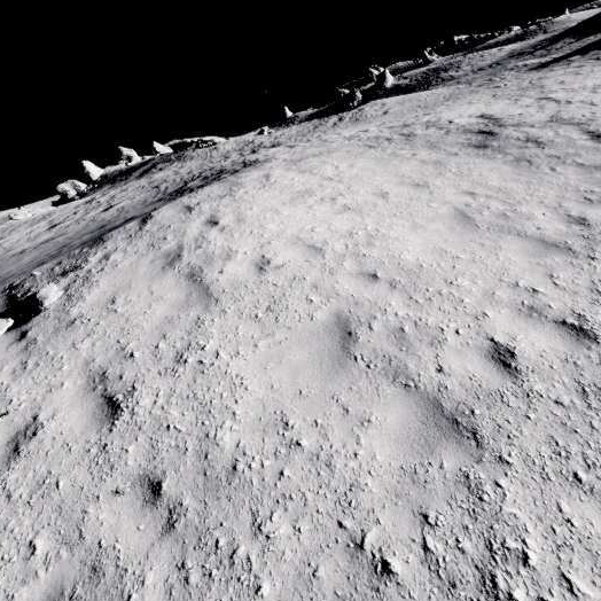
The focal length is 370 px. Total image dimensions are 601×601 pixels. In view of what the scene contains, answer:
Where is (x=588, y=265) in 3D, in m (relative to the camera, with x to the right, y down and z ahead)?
(4.46, -0.54, 5.35)

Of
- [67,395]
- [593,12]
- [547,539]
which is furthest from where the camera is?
[593,12]

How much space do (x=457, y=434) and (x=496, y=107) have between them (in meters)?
19.2

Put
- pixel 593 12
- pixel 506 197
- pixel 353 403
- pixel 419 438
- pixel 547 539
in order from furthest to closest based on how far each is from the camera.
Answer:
pixel 593 12 → pixel 506 197 → pixel 353 403 → pixel 419 438 → pixel 547 539

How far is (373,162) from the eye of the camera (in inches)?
467

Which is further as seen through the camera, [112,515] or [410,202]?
[410,202]

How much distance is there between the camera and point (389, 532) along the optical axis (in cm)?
310

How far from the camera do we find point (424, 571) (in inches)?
112

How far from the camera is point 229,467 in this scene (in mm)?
3868

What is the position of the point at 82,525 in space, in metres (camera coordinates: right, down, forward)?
(-2.10, 2.17, 3.74)

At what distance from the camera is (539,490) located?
3101mm

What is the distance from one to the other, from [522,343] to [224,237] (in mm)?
5922

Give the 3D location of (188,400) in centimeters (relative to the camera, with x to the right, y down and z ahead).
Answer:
(-136, 123, 465)

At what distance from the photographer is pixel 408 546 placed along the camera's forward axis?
9.82ft

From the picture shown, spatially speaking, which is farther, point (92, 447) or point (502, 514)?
point (92, 447)

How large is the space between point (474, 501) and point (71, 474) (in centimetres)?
414

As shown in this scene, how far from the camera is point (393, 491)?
3346 millimetres

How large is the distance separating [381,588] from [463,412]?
5.95 ft

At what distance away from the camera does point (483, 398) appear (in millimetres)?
3885

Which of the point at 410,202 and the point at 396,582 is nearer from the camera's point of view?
the point at 396,582

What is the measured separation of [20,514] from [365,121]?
1193 inches

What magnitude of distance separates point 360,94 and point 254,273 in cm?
6878

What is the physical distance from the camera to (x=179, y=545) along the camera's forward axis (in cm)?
342
